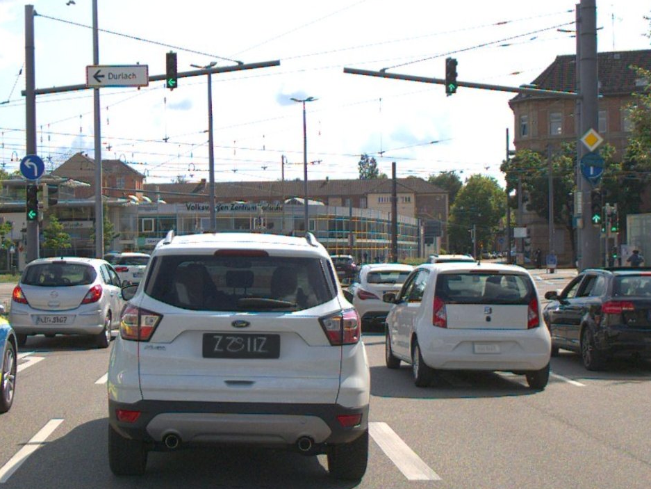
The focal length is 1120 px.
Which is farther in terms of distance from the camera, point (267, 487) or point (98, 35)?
point (98, 35)

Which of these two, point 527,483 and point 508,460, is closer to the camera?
point 527,483

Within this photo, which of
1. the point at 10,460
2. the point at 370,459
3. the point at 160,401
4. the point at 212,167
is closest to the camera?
the point at 160,401

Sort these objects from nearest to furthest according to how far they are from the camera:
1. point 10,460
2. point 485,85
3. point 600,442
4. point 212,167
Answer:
point 10,460 → point 600,442 → point 485,85 → point 212,167

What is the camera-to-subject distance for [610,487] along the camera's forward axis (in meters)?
7.92

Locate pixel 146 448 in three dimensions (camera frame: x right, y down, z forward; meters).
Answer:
(-1.16, 1.26, 7.22)

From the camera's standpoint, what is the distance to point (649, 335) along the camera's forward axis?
1551 centimetres

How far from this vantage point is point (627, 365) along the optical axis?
17.1m

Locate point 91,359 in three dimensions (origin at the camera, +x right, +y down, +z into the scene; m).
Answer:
(-3.49, 1.64, 16.50)

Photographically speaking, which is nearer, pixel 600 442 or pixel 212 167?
pixel 600 442

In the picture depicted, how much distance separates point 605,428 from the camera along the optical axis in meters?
10.7

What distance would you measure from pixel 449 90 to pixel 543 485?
20741mm

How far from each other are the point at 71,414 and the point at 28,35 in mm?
17730

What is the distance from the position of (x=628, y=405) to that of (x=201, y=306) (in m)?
6.60

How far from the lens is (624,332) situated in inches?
623

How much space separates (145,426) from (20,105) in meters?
20.5

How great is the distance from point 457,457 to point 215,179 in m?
67.7

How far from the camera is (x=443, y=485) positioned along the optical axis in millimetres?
7805

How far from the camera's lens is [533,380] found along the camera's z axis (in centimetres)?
1459

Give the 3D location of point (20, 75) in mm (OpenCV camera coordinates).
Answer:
(-7280, -3859, 26314)

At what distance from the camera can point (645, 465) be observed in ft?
29.1

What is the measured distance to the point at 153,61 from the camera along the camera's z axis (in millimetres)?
26764

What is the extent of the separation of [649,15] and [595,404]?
10217 mm
